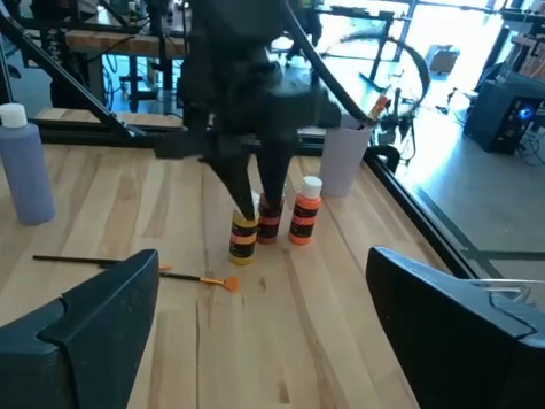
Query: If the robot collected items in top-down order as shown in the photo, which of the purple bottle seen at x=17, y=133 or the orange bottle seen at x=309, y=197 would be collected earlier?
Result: the purple bottle
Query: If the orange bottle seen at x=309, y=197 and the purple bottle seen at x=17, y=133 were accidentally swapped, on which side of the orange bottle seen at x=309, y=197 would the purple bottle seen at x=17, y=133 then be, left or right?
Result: right
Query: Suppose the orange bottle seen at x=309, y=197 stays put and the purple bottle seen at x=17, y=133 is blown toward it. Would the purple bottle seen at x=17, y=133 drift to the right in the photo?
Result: yes
